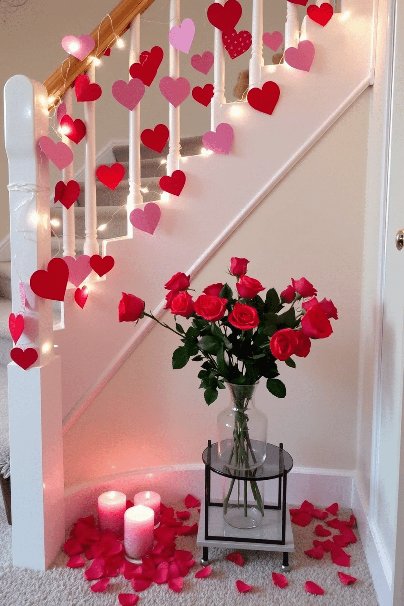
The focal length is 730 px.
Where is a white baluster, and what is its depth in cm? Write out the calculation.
Pixel: (134, 129)
Endpoints: (130, 234), (138, 14)
Apparent size = sqrt((138 - 130)**2 + (234 - 14)**2) = 220 px
Real size ~ 60.3 cm
Distance from the camera = focal length * real size / apparent size = 730 * 60.3 / 220 = 200.1 cm
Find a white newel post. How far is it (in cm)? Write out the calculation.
Pixel: (37, 333)
Endpoints: (26, 79), (40, 566)
Apparent size = sqrt((40 - 26)**2 + (566 - 79)**2) = 487 px
Real size ~ 119.5 cm
Distance from the camera = focal length * real size / apparent size = 730 * 119.5 / 487 = 179.1 cm
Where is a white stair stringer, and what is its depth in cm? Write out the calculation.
Pixel: (212, 203)
Endpoints: (63, 427), (369, 12)
Apparent size = sqrt((369 - 63)**2 + (427 - 12)**2) = 516 px
Real size ~ 141.9 cm
Distance from the camera = focal length * real size / apparent size = 730 * 141.9 / 516 = 200.8 cm
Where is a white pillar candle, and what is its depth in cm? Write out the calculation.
Pixel: (139, 531)
Endpoints: (137, 559), (140, 505)
Apparent size = sqrt((140 - 137)**2 + (559 - 505)**2) = 54 px
Real size ~ 13.8 cm
Distance from the camera = focal length * real size / apparent size = 730 * 13.8 / 54 = 186.6 cm
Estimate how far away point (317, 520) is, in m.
2.02
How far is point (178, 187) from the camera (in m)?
2.00
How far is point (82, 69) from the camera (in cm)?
192.0
